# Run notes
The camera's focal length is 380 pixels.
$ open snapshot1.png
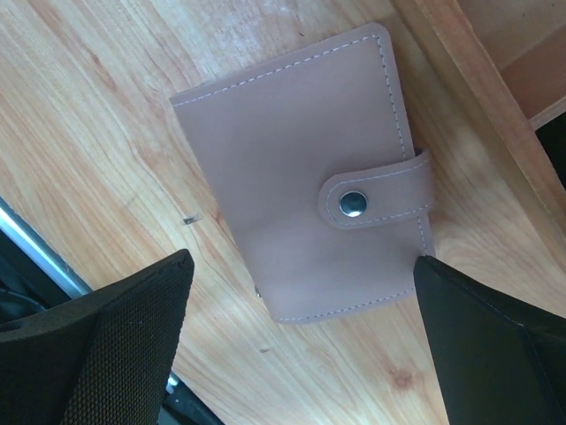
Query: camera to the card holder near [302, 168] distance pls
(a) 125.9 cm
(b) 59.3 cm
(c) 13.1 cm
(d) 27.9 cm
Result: (c) 13.1 cm
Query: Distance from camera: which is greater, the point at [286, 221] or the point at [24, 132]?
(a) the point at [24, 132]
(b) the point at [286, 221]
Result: (a) the point at [24, 132]
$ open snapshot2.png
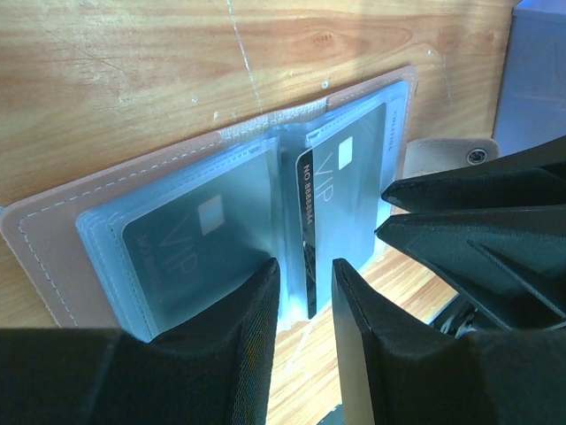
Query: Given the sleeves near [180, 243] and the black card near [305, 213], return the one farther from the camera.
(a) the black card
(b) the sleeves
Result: (a) the black card
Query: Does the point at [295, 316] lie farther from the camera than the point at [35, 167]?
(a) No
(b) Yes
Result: (b) Yes
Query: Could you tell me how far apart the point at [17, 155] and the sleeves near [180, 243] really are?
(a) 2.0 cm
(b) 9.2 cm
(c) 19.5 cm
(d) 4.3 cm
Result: (d) 4.3 cm
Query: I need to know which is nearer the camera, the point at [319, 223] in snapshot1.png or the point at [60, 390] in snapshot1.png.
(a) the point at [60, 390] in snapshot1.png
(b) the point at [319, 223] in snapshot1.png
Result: (a) the point at [60, 390] in snapshot1.png
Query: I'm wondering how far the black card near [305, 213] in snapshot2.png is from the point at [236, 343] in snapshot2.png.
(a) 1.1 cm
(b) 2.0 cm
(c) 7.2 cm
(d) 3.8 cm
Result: (c) 7.2 cm
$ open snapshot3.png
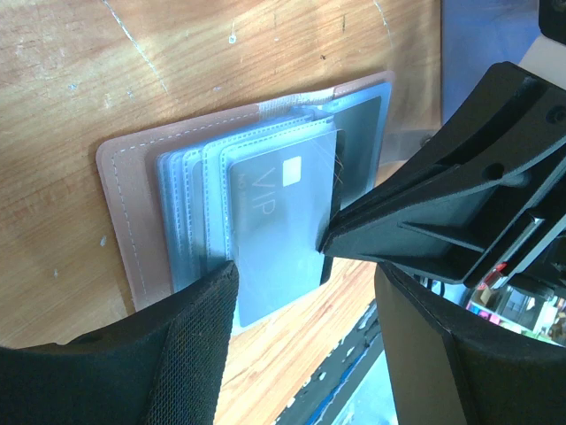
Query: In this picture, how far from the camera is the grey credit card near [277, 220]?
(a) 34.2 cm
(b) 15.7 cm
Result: (b) 15.7 cm
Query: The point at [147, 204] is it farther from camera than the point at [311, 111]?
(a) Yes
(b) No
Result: (b) No
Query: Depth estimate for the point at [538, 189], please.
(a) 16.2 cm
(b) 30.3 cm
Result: (a) 16.2 cm
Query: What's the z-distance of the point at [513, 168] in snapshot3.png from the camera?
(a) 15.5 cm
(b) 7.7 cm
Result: (a) 15.5 cm
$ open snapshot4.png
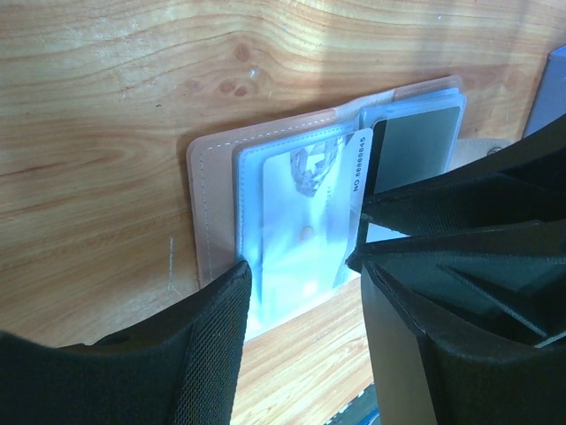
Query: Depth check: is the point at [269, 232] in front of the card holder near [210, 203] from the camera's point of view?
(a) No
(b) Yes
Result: (a) No
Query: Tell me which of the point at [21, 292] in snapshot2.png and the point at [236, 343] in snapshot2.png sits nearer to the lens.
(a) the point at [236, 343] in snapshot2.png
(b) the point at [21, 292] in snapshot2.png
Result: (a) the point at [236, 343] in snapshot2.png
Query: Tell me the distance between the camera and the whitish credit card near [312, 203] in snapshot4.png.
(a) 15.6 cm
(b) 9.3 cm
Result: (a) 15.6 cm
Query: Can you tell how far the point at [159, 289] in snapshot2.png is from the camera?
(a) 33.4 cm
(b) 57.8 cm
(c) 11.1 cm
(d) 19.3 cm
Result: (c) 11.1 cm
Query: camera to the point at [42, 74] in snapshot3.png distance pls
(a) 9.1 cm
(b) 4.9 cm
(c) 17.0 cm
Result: (a) 9.1 cm
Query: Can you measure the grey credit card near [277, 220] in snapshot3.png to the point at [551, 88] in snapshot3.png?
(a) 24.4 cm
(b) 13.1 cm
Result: (b) 13.1 cm
